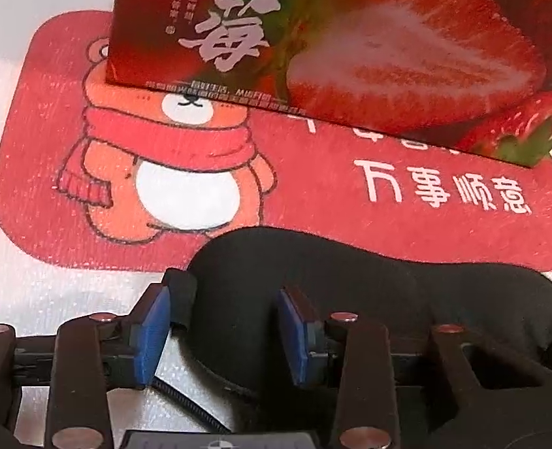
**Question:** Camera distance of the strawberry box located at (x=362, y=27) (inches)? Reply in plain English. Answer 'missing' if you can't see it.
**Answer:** The distance from the camera to the strawberry box located at (x=362, y=27) is 8.7 inches.

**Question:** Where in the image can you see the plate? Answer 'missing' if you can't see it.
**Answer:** missing

